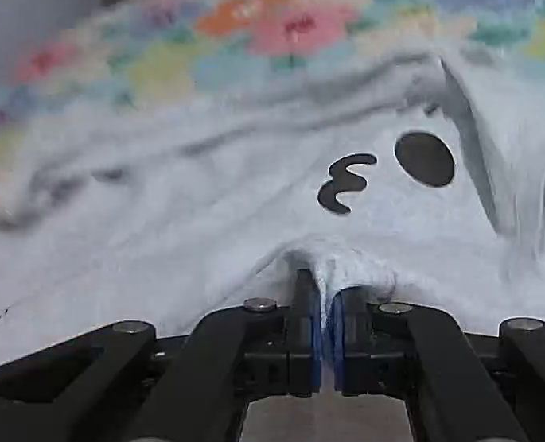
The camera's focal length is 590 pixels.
What's the camera's distance to point [40, 104]?
[A] 0.875 metres [B] 1.416 metres
A
Point [56, 201] and point [104, 233]: distance?
[A] 0.168 metres [B] 0.075 metres [C] 0.253 metres [D] 0.112 metres
D
Estimate depth: point [213, 400].
[A] 0.050 metres [B] 0.073 metres
B
depth of point [252, 195]
[A] 1.896 metres [B] 3.874 metres [C] 0.454 metres [D] 0.928 metres
C
In this picture, how far from the camera is point [367, 313]?
[A] 0.051 metres [B] 0.109 metres [C] 0.501 metres [D] 0.234 metres
B
